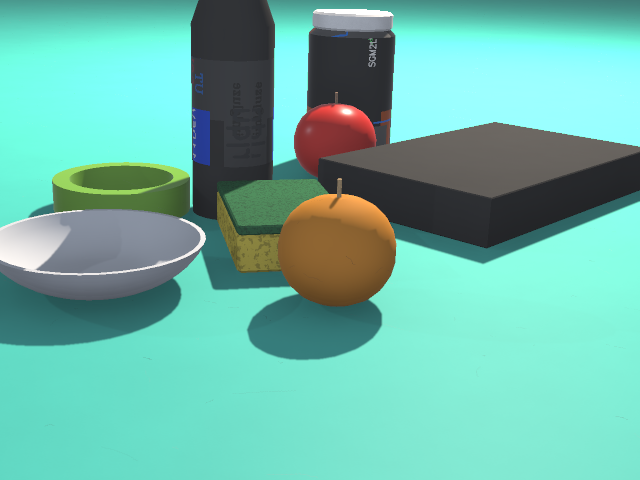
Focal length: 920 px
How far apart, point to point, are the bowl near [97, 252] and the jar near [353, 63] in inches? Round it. approx. 13 inches
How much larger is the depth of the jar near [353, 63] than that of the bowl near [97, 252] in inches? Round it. approx. 9 inches
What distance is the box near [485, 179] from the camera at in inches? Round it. approx. 26 inches
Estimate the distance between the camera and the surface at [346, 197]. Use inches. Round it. approx. 20 inches
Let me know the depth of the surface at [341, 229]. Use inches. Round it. approx. 19 inches
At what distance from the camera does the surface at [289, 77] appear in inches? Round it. approx. 56 inches
